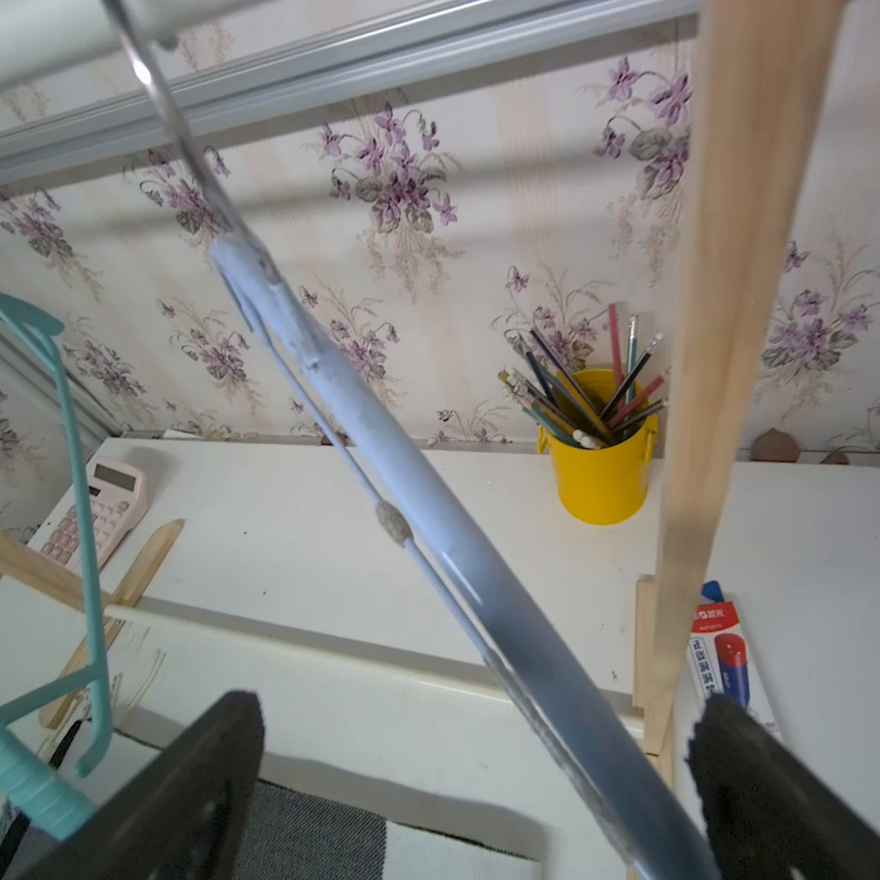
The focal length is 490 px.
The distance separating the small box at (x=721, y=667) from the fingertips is 369 millimeters.
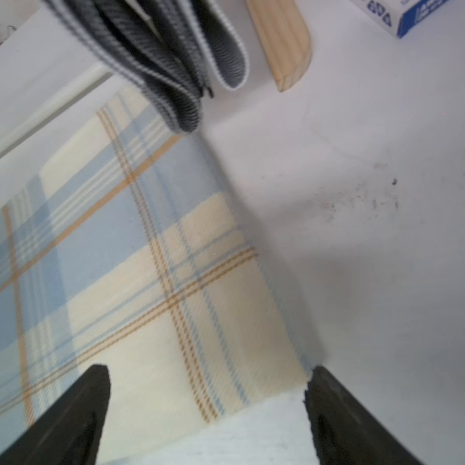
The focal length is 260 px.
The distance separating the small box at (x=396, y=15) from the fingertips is 214 millimeters.
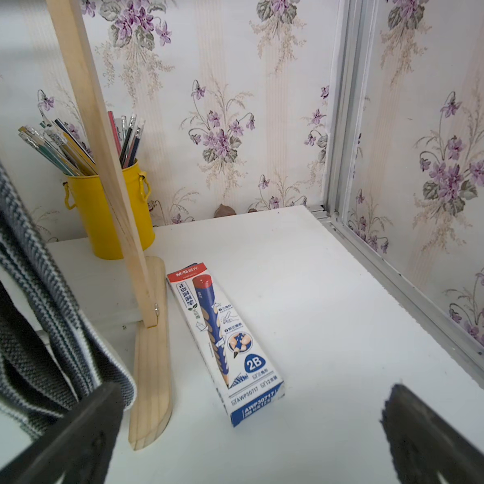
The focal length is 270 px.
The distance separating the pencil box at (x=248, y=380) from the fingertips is 137 millimeters.
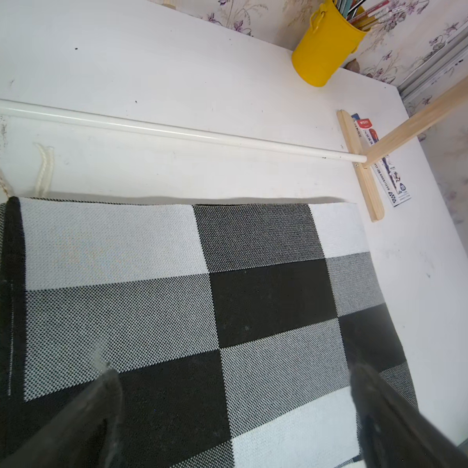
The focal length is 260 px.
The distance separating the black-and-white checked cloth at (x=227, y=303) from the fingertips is 189 millimeters.
